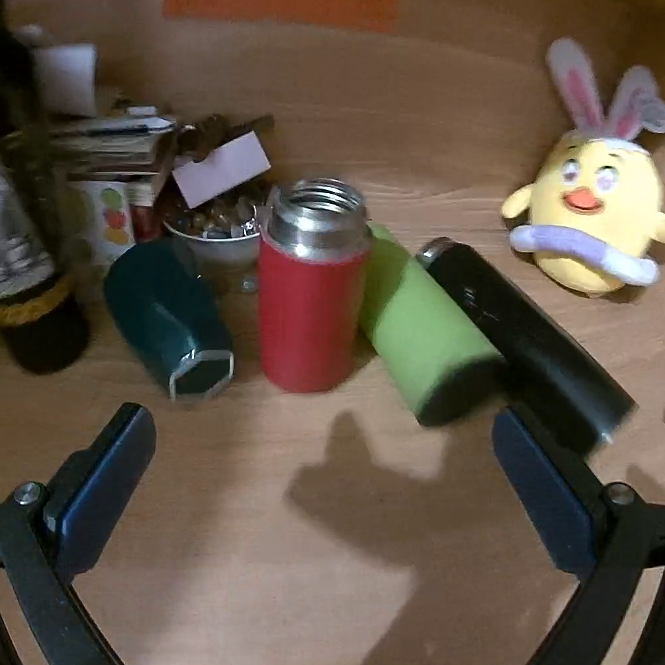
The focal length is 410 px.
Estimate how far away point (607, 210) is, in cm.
33.0
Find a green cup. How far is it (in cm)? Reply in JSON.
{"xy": [443, 366], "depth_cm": 21.9}
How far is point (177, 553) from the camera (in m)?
0.168
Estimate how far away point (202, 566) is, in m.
0.165
